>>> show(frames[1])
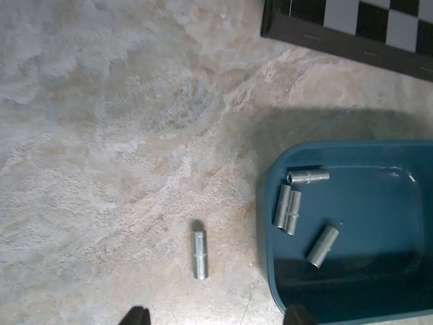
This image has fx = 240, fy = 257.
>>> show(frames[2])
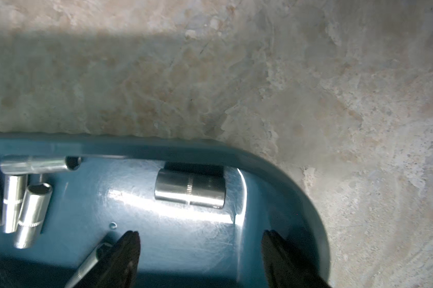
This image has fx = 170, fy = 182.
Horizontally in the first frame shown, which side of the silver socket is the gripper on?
left
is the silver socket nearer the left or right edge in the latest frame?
left
